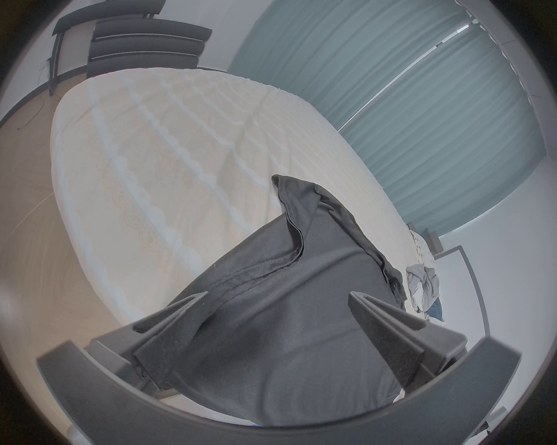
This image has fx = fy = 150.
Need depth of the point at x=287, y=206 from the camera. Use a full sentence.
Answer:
From where the picture was taken, the point at x=287, y=206 is about 9.0 inches away.
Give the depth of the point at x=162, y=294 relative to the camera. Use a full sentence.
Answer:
The point at x=162, y=294 sits 4.0 inches from the camera.
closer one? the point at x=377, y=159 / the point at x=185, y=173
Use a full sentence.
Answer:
Between the point at x=377, y=159 and the point at x=185, y=173, the one closer to the camera is the point at x=185, y=173.
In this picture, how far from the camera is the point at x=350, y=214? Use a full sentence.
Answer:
The z-distance from the camera to the point at x=350, y=214 is 13.1 inches.
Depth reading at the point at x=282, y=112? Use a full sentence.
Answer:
Looking through the camera, the point at x=282, y=112 is about 18.5 inches away.
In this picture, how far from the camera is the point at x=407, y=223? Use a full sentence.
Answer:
Along the camera's viewing axis, the point at x=407, y=223 is 56.1 inches out.
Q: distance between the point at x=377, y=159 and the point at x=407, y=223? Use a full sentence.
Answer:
The distance from the point at x=377, y=159 to the point at x=407, y=223 is 32.8 inches.
